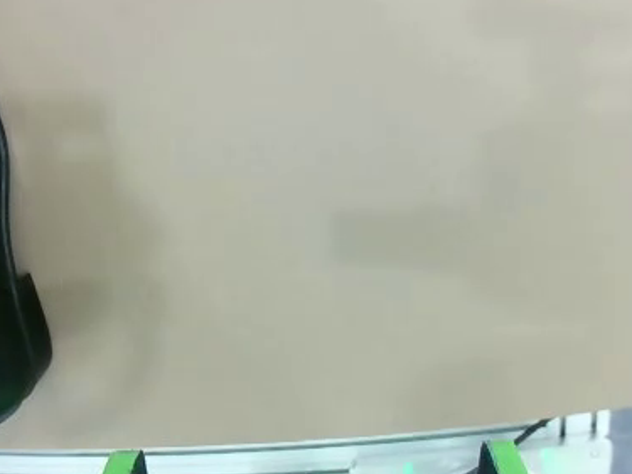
1. Need depth of the surface at (373, 7) from the camera. Measure in cm. No need to be exact.
30
2. Need depth of the surface at (230, 26) from the camera. Measure in cm. No need to be exact.
31
3. Need depth of the surface at (2, 282) from the camera. Measure in cm. No need to be exact.
33
4. Need depth of the surface at (550, 387) from the camera. Measure in cm. No need to be exact.
35
5. Need depth of the surface at (519, 316) from the camera. Measure in cm. No need to be exact.
34
6. Need depth of the surface at (605, 135) from the camera. Measure in cm. No need to be exact.
30
